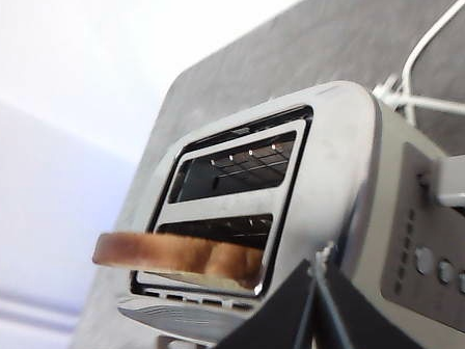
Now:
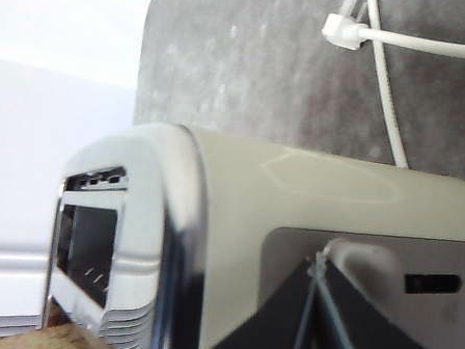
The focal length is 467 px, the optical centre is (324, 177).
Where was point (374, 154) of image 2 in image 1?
hidden
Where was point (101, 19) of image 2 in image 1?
[123, 83]
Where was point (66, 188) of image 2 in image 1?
[187, 151]
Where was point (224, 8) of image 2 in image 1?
[262, 85]
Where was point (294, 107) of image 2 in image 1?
hidden
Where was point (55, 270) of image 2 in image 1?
[166, 209]
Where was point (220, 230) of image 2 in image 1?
[386, 129]
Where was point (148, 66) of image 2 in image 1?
[164, 127]
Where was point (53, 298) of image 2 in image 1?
[166, 225]
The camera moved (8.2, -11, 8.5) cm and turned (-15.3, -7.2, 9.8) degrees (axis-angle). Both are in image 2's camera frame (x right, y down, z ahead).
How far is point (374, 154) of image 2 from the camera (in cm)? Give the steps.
In image 1: hidden, so can't triangulate
Estimated depth ≈ 34.5 cm
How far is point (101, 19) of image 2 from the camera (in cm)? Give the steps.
In image 1: (123, 83)
Lens distortion: small
With the camera's turn undone = (123, 83) rotated by (15.3, 7.2, -9.8) degrees = (152, -15)
Disparity in x = 152 − 101 = 51 px
Pixels from centre = 152 − 324 = -172 px
Depth = (focal length × move right − pixels from centre × move ahead) ÷ disparity = (467 × 8.2 − (-172) × 8.5) ÷ 51 = (3829.4 − (-1462)) ÷ 51 = 5291.4 ÷ 51 = 103.8 cm
